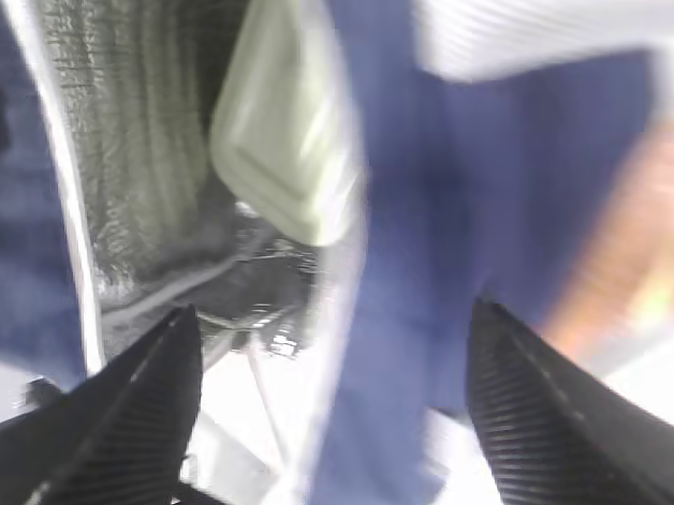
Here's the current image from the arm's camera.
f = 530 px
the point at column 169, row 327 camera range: 0.105 m
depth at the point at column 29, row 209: 0.169 m
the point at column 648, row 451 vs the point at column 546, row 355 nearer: the point at column 648, row 451
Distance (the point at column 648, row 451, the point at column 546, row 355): 0.028 m
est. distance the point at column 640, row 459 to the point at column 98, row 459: 0.069 m
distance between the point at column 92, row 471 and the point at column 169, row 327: 0.037 m
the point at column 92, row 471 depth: 0.071 m
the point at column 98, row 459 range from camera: 0.072 m
